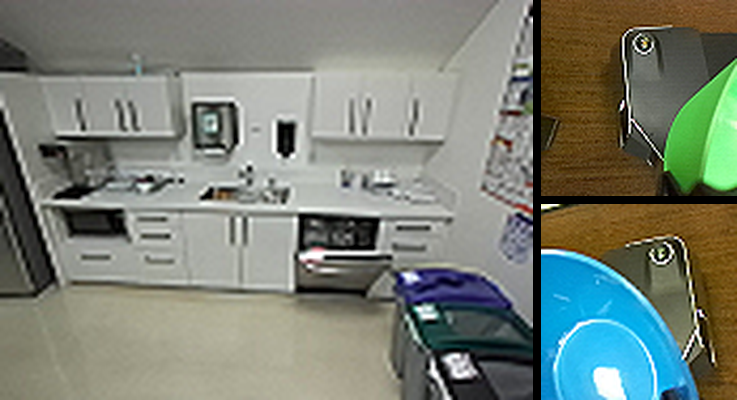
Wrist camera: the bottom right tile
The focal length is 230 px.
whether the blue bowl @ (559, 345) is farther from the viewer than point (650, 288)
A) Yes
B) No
B) No
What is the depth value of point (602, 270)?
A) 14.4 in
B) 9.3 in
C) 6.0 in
C) 6.0 in
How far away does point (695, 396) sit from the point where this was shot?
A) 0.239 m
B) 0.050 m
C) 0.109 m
C) 0.109 m
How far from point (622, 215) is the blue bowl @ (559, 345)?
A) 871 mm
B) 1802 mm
A) 871 mm
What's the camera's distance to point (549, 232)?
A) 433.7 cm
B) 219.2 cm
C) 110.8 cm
C) 110.8 cm
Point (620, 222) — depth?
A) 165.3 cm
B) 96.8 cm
B) 96.8 cm
